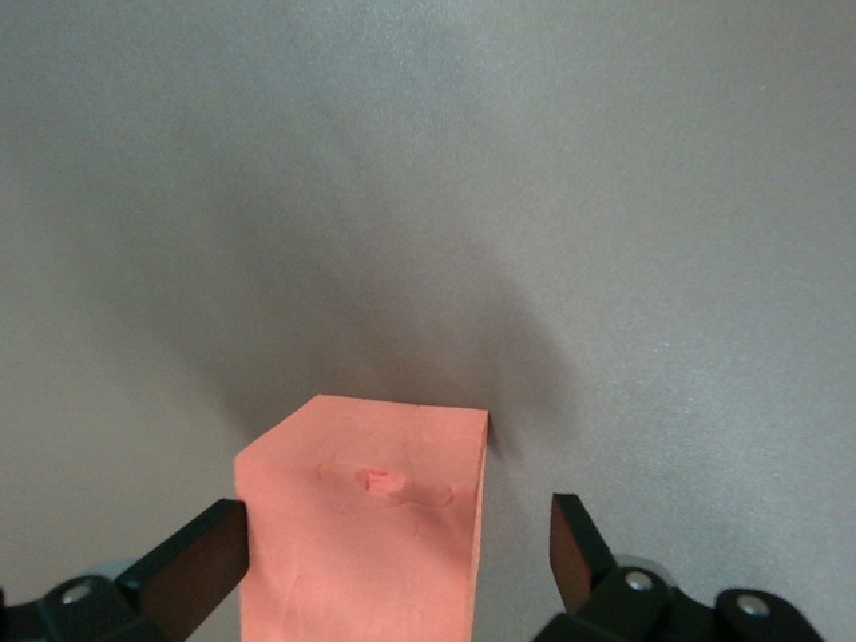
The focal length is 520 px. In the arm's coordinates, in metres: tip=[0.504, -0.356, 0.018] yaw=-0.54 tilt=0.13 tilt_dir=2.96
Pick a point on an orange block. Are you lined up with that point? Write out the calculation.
Orange block: pixel (361, 491)
Spot straight below the gripper: (399, 522)
Error right in the image ≈ -0.004 m
Error up in the image ≈ 0.024 m
Image right, in the arm's axes = (cos(yaw), sin(yaw)) = (cos(-0.54), sin(-0.54)) = (0.858, -0.514)
Image up, in the arm's axes = (-sin(yaw), cos(yaw)) = (0.514, 0.858)
Move = error right · image right + error up · image up = -0.004 · (0.858, -0.514) + 0.024 · (0.514, 0.858) = (0.009, 0.023) m
Goal = tip + move = (0.504, -0.356) + (0.009, 0.023) = (0.513, -0.333) m
Length of the move = √(0.009² + 0.023²) = 0.025 m
Lined up (within 0.02 m)? 0.025 ≥ 0.02, so no
